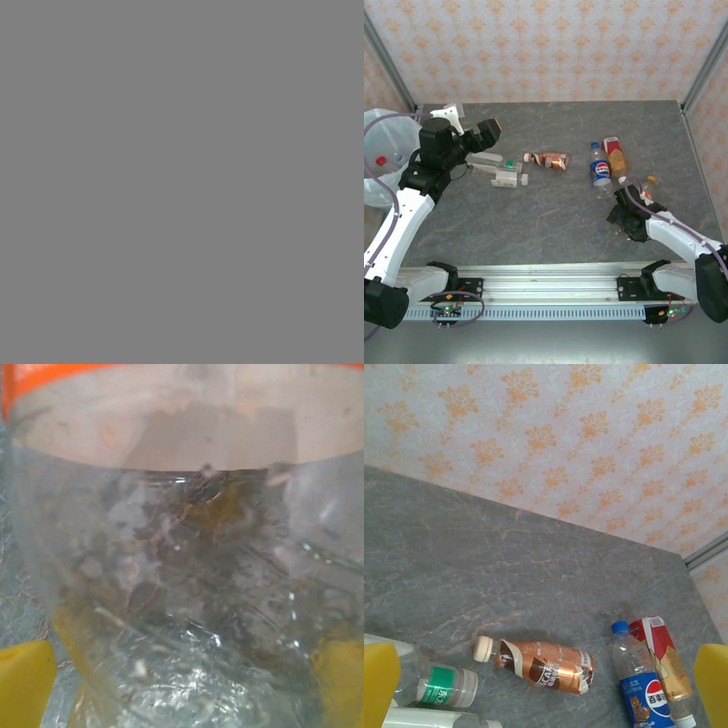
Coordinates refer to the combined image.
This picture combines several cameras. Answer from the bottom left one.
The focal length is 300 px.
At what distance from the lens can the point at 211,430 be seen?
0.330 ft

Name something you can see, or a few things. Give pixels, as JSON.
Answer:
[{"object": "orange-banded clear bottle", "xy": [204, 591]}]

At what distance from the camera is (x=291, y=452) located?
0.336 feet

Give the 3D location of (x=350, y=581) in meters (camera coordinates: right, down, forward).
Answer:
(0.055, 0.012, 0.096)

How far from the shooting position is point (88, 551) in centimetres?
10.1

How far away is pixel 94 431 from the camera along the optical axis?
0.104m

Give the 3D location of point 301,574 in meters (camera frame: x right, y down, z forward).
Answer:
(0.038, 0.009, 0.094)

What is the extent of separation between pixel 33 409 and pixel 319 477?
10.5 centimetres

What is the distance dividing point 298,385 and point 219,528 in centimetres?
5.9

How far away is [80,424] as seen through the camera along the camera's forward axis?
106 millimetres

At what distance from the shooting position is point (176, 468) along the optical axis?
0.100 meters

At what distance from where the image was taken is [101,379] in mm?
104

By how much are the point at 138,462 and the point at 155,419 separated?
0.053 ft

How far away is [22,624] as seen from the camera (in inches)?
4.28

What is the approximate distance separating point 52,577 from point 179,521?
4.9 centimetres
